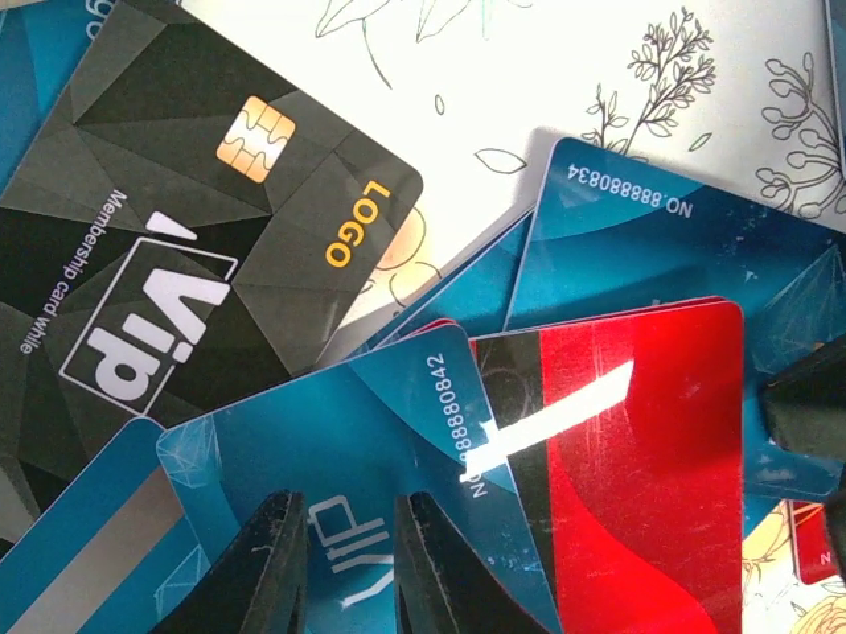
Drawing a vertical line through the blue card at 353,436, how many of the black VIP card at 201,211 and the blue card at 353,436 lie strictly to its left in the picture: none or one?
one
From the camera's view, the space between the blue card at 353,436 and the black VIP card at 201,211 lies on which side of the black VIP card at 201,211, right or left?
right
